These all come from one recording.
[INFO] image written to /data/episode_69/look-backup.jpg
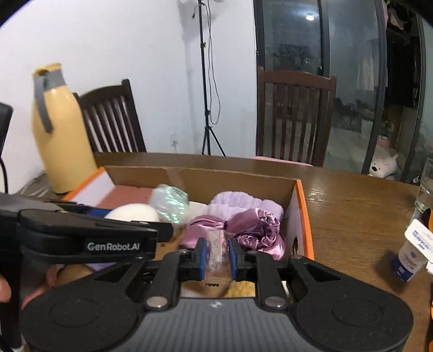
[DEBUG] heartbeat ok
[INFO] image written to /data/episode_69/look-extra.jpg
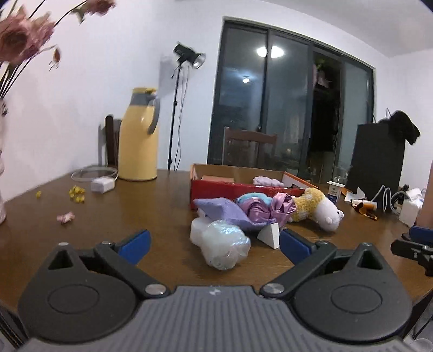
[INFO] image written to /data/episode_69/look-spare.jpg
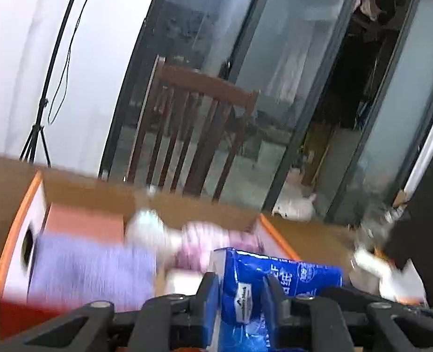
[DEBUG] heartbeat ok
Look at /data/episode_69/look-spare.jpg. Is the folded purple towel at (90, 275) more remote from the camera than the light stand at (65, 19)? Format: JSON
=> {"estimate": false}
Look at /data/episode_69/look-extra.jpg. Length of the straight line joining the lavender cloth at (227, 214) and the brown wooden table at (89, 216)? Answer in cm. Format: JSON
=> {"estimate_cm": 27.6}
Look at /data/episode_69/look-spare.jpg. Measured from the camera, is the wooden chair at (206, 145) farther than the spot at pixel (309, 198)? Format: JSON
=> {"estimate": false}
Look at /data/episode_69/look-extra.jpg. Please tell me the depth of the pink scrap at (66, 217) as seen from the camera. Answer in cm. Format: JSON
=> {"estimate_cm": 30.1}
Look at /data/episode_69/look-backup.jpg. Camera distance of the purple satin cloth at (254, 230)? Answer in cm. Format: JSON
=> {"estimate_cm": 19.9}
